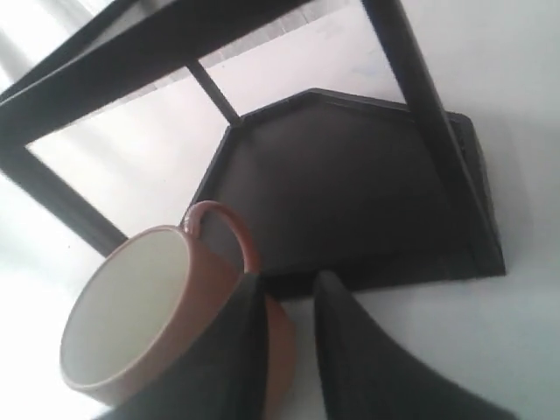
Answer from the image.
Is the spot at pixel column 328, row 217 nearer to the camera than the spot at pixel column 70, row 330, or the other way round? Reply in plain English.
Answer:
The nearer one is the spot at pixel column 70, row 330.
Next: the spot at pixel column 444, row 312 or the spot at pixel column 264, row 143, which is closer to the camera? Reply in plain English.
Answer:
The spot at pixel column 444, row 312 is nearer.
Which is further into the scene, the spot at pixel column 49, row 244 or the spot at pixel column 130, row 250? Reply in plain English.
Answer:
Probably the spot at pixel column 49, row 244.
does the spot at pixel column 51, row 185 exceed 50 centimetres in distance from the camera
Answer:
No.
What's the length of the vector from the spot at pixel column 49, row 244 to the spot at pixel column 70, row 330? Reply in plain English.
Answer:
I'd say 40.8 centimetres.
Give the 3D distance separating the spot at pixel column 130, row 250 and the spot at pixel column 264, row 143. Reply in plain English.
Answer:
Roughly 22.7 centimetres.
